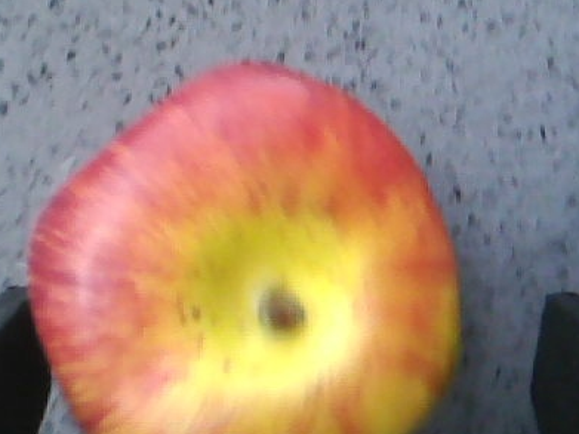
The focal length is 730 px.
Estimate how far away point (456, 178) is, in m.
0.19
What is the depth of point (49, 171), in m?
0.17
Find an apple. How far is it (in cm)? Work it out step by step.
Location: (243, 271)
Edges: (84, 431), (419, 169)
Size in pixels = √((419 - 84)² + (431 - 169)²) = 425 px
Physical size ≈ 6.9 cm
Distance from the camera = focal length × physical size / size in pixels = 730 × 6.9 / 425 = 11.9 cm
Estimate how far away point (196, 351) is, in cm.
11.2
